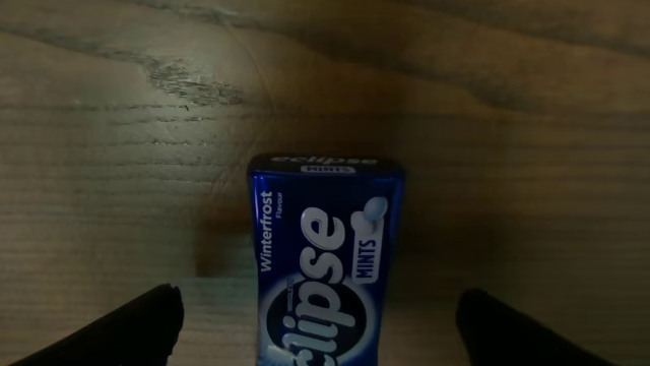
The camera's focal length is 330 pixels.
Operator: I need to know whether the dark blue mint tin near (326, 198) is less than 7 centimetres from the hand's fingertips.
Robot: Yes
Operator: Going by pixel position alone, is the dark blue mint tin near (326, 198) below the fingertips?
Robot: No
